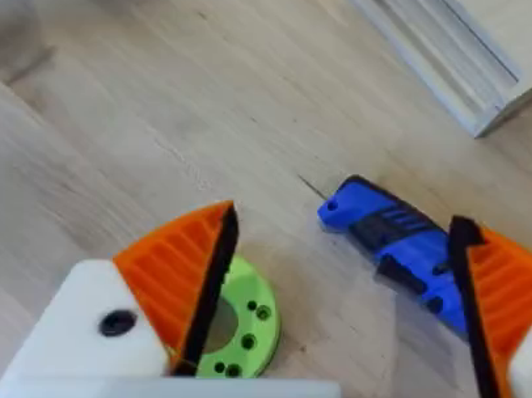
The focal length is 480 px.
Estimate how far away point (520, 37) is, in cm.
38.7
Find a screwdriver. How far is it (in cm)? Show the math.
Position in the image: (400, 244)
Opposite edges: (387, 278), (432, 221)
Size in pixels = sqrt((432 - 387)^2 + (278 - 221)^2) = 73 px
Physical size ≈ 4.9 cm
Depth = focal length * physical size / size in pixels = 480 * 4.9 / 73 = 32.2 cm
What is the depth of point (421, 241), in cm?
31.4
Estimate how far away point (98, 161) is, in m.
0.335
